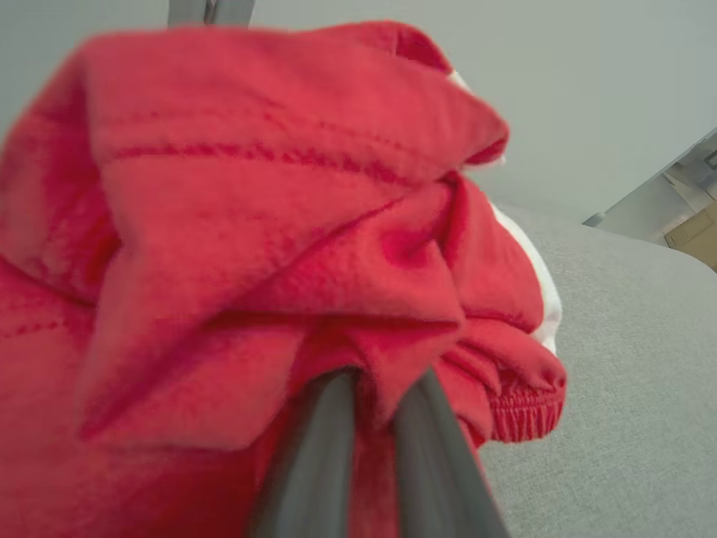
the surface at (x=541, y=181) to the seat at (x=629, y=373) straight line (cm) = 58.8
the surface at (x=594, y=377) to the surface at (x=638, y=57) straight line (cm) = 60.7
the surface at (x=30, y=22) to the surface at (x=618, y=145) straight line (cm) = 95.1
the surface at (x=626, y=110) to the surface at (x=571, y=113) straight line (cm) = 12.1
